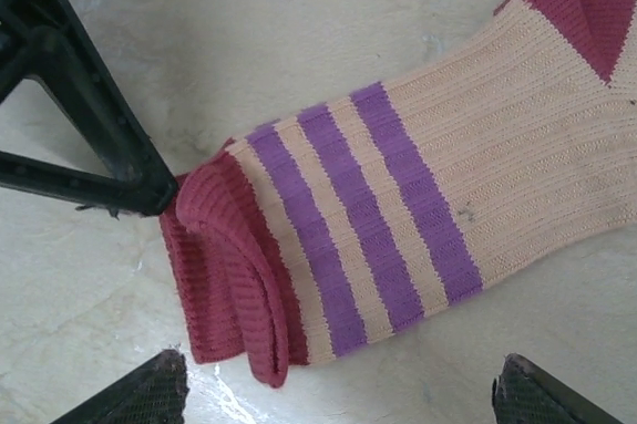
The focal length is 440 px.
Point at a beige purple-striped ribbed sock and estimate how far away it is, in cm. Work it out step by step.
Position in the image: (367, 210)
Opposite edges: (406, 75), (495, 283)
Size in the image = sqrt((495 - 406)^2 + (283 - 75)^2) = 226 px
True size ≈ 8.8 cm
Distance from the camera = focal length * true size / size in the image = 440 * 8.8 / 226 = 17.1 cm
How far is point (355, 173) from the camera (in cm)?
16.9
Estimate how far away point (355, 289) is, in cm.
16.1
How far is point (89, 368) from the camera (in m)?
0.18
